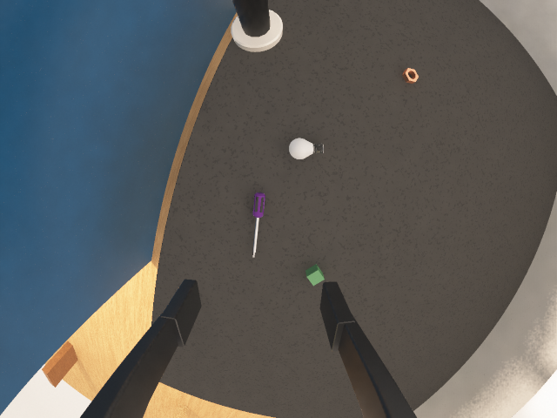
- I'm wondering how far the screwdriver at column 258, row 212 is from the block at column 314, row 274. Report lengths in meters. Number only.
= 0.151
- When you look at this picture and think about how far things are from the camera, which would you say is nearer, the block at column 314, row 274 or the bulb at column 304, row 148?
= bulb
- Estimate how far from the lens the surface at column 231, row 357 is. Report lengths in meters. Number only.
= 0.488
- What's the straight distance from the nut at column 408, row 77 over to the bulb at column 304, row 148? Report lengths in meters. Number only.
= 0.244
